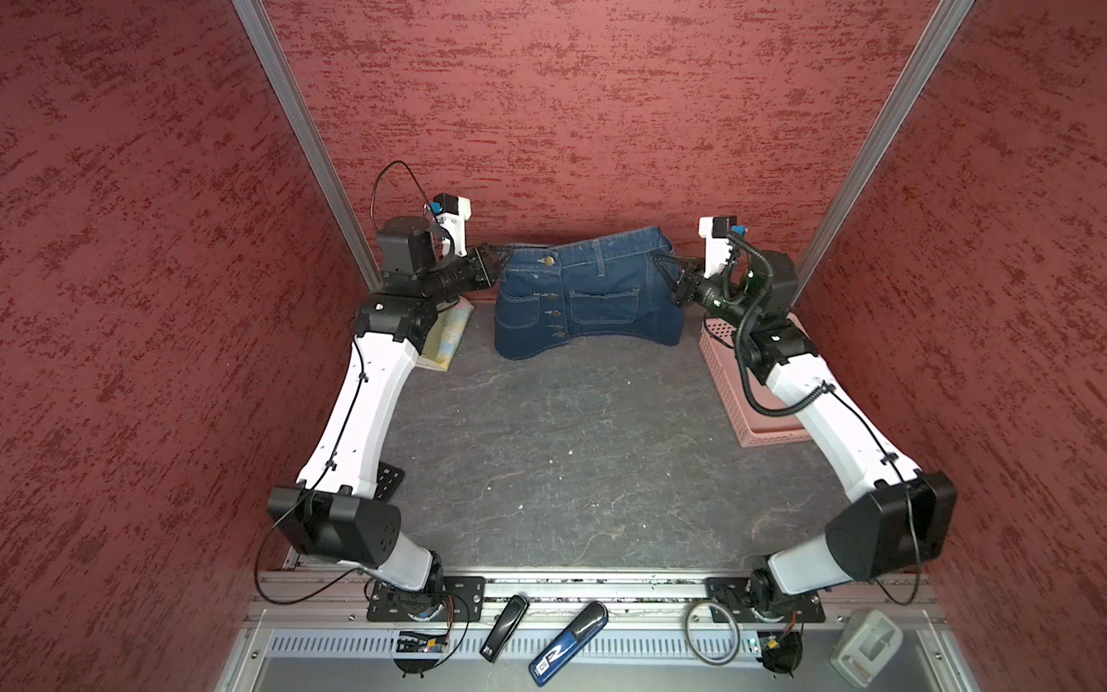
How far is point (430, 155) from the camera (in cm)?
92.7
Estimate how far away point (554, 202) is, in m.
1.011
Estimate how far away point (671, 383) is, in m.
1.061
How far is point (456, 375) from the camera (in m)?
1.080
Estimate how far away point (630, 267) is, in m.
0.725
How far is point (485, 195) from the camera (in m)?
0.985
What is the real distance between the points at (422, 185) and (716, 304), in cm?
72.5
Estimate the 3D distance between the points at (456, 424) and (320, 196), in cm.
61.0
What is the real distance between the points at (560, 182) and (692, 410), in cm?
63.0
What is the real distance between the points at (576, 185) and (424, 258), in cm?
55.0
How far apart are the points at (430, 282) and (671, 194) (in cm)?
66.0
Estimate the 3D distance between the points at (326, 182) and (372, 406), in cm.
74.0
